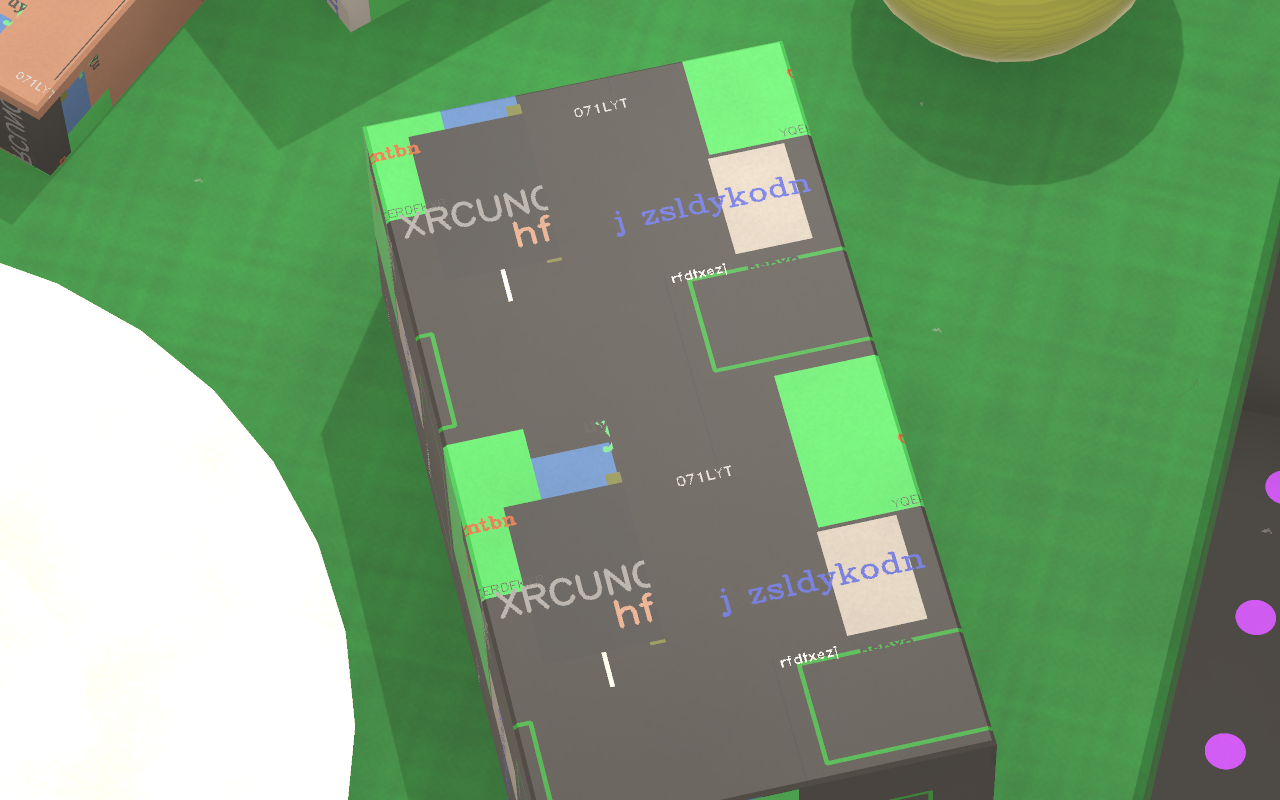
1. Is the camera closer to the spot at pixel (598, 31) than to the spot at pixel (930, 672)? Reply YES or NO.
NO
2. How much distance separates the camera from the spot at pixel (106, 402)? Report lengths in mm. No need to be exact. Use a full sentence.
The scene depth at the spot at pixel (106, 402) is 1121 mm.
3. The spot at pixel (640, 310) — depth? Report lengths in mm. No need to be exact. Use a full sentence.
The spot at pixel (640, 310) appears at a camera distance of 1073 mm.
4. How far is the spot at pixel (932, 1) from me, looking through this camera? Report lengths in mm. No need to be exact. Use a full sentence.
The z-distance from the camera to the spot at pixel (932, 1) is 1144 mm.
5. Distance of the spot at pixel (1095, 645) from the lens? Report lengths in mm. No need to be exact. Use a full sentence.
The estimated depth of the spot at pixel (1095, 645) from the camera is 1102 mm.
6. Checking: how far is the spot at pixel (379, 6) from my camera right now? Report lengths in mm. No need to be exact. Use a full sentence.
The camera sees the spot at pixel (379, 6) at a depth of 1186 mm.
